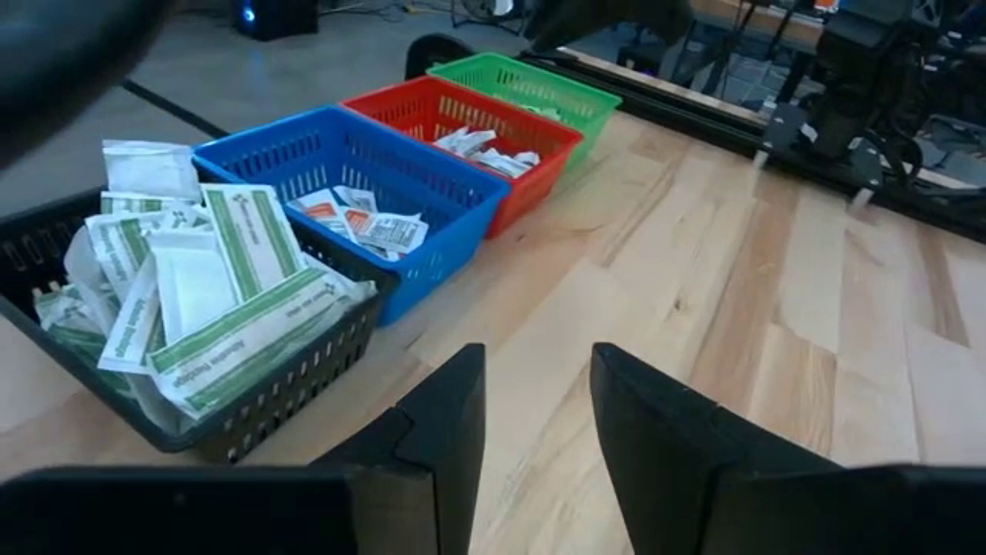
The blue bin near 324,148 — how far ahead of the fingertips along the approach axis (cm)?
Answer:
~26.5 cm.
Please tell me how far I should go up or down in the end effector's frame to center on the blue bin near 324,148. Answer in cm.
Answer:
Up by 2.4 cm.
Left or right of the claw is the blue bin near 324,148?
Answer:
Left.
